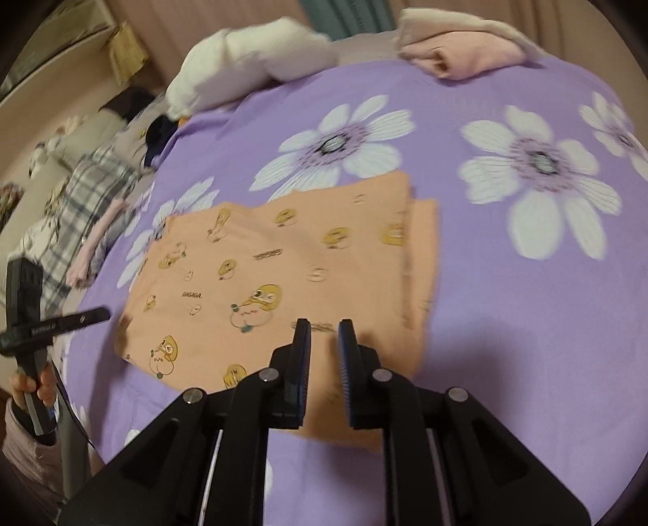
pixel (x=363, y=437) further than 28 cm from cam no
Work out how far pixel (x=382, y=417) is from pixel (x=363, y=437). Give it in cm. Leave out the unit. 7.6
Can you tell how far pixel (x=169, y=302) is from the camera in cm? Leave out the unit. 24.0
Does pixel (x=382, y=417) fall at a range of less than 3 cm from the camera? no
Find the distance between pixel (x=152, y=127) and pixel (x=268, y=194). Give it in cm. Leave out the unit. 64.4
